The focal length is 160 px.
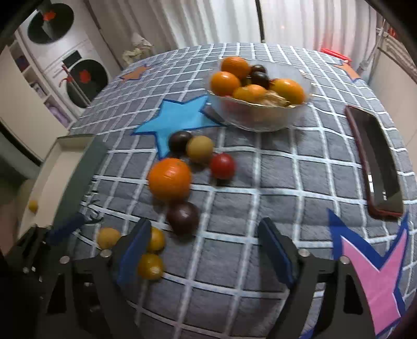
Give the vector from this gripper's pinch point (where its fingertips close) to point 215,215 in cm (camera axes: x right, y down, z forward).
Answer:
(0.8, -0.5, 0.1)

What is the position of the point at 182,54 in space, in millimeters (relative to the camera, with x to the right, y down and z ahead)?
(-64, -356, 360)

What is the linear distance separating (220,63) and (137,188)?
18.3 cm

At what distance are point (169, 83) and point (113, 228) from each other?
0.892 feet

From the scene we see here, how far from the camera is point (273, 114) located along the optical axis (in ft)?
0.414

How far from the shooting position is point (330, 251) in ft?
0.299

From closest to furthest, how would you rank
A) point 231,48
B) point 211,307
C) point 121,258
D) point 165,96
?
point 121,258 → point 211,307 → point 165,96 → point 231,48

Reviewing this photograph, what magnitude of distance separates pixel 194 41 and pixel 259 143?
59.83 inches

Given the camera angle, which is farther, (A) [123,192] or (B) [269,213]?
(A) [123,192]

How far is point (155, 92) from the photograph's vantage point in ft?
0.855

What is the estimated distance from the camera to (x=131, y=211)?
151 mm

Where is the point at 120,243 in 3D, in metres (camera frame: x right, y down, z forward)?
(-0.051, 0.039, 0.081)

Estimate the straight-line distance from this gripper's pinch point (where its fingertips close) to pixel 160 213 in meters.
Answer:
0.045

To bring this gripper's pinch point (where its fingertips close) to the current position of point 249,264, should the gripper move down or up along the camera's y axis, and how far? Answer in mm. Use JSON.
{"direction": "down", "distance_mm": 29}

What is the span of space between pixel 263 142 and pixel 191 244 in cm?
11.9

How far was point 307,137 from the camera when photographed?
0.146m

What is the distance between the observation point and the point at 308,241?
10.2cm

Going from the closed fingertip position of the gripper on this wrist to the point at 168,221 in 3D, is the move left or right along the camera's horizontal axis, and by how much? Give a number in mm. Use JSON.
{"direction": "left", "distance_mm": 30}

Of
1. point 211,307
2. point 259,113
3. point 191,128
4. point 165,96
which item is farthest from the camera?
point 165,96

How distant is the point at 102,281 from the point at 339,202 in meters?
0.182

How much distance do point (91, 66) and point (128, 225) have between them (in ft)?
5.323

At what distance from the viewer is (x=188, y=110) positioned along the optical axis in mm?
209

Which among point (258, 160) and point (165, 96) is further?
point (165, 96)

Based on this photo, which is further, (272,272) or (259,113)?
(259,113)

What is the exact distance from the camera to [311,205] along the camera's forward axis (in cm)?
11.1

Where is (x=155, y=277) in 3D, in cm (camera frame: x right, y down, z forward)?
(-3.8, 7.9, 10.6)

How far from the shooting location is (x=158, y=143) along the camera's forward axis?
0.188 m
